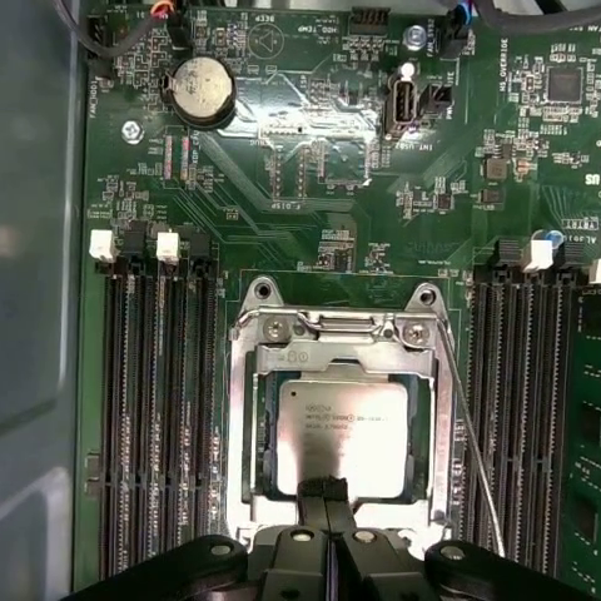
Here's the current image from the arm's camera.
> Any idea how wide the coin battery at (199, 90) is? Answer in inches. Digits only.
0.9
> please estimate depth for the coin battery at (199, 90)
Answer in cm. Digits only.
16.2
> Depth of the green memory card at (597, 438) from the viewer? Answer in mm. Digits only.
149
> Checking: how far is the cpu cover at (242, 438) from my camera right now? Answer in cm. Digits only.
16.8
